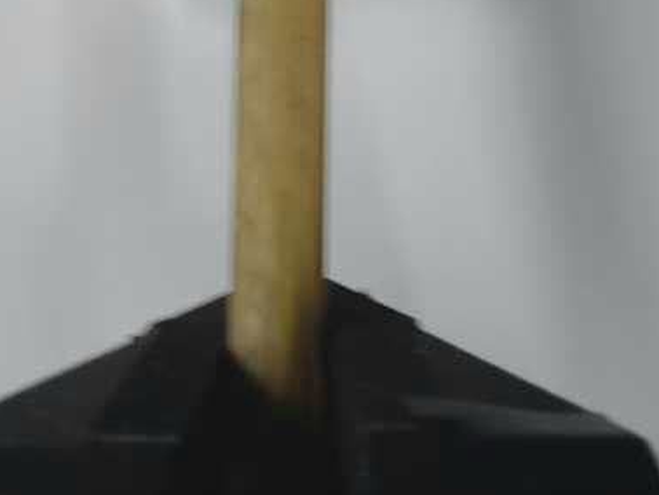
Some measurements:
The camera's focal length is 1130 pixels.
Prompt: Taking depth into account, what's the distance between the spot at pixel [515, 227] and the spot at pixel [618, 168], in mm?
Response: 25 millimetres.

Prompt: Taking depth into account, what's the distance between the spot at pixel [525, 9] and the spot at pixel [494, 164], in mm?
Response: 37 millimetres.

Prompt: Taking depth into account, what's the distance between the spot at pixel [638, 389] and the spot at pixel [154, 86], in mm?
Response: 124 millimetres.

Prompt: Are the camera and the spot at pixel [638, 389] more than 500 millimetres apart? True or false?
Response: False.

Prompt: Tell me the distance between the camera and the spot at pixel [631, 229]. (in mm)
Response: 243 millimetres.

